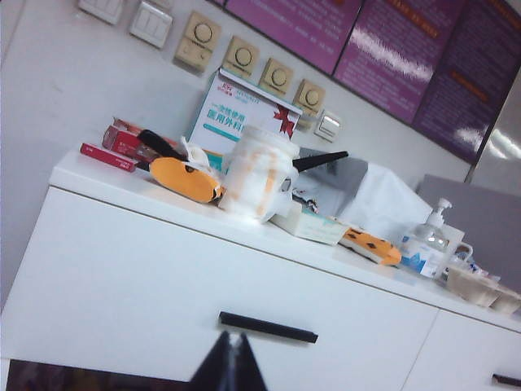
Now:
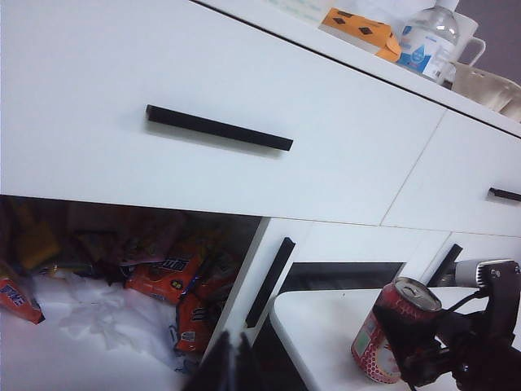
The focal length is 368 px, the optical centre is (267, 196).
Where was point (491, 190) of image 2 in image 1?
[494, 376]
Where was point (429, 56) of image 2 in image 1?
[424, 261]
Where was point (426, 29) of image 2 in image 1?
[419, 241]
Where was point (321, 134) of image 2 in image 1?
[340, 329]
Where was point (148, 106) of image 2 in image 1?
[221, 312]
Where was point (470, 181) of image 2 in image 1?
[472, 367]
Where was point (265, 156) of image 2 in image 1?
[298, 347]
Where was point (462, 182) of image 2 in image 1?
[465, 368]
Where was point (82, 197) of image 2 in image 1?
[166, 376]
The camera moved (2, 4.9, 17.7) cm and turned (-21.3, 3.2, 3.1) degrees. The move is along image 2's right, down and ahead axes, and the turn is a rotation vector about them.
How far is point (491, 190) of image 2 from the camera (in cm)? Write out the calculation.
In image 1: (494, 376)
Lens distortion: small
Corrected for the turn = (494, 376) rotated by (21.3, -3.2, -3.1) degrees = (452, 214)
Shift in x = 452 - 491 = -39 px
Pixels from centre = 452 - 267 = 185 px
Depth = (focal length * move right - pixels from centre * move ahead) / shift = (368 * 2 - 185 * 17.7) / (-39) = (736 - 3274.5) / (-39) = -2538.5 / (-39) = 65.1 cm
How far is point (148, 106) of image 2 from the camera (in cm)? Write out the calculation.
In image 1: (221, 312)
Lens distortion: small
Corrected for the turn = (221, 312) rotated by (21.3, -3.2, -3.1) degrees = (205, 175)
Shift in y = 175 - 106 = 69 px
Pixels from centre = 175 - 196 = -21 px
Depth = (focal length * move down - pixels from centre * move ahead) / shift = (368 * 4.9 - (-21) * 17.7) / 69 = (1803.2 - (-371.7)) / 69 = 2174.9 / 69 = 31.5 cm
